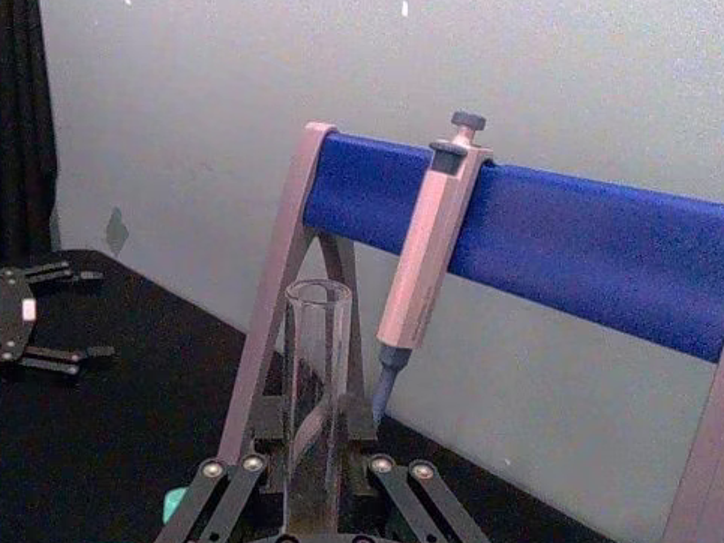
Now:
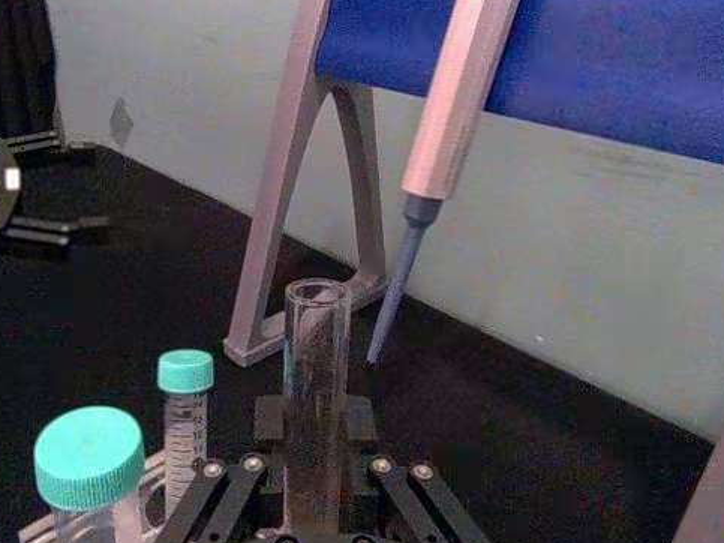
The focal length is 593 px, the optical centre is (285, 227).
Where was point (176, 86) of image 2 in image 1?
[172, 206]
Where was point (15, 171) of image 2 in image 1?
[31, 302]
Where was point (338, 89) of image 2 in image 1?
[323, 234]
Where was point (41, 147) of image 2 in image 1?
[54, 277]
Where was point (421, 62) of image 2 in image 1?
[395, 226]
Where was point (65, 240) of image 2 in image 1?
[74, 369]
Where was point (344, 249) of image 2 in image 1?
hidden
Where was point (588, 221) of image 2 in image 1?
[547, 355]
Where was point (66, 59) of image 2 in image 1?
[67, 172]
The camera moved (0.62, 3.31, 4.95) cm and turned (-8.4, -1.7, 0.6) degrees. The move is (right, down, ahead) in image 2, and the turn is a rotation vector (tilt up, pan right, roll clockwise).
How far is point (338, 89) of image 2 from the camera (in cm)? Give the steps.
Same point in image 1: (323, 234)
Lens distortion: small
With the camera's turn undone = (323, 234) rotated by (8.4, 1.7, -0.6) degrees = (341, 146)
Shift in y = 146 - 89 = 57 px
Pixels from centre = 146 - 227 = -81 px
Depth = (focal length · move down - pixels from centre · move ahead) / shift = (593 · 3.31 - (-81) · 4.95) / 57 = (1962.83 - (-400.95)) / 57 = 2363.78 / 57 = 41.5 cm
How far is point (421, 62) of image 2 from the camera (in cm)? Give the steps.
Same point in image 1: (395, 226)
Lens distortion: small
With the camera's turn undone = (395, 226) rotated by (8.4, 1.7, -0.6) degrees = (414, 137)
Shift in y = 137 - 62 = 75 px
Pixels from centre = 137 - 227 = -90 px
Depth = (focal length · move down - pixels from centre · move ahead) / shift = (593 · 3.31 - (-90) · 4.95) / 75 = (1962.83 - (-445.5)) / 75 = 2408.33 / 75 = 32.1 cm
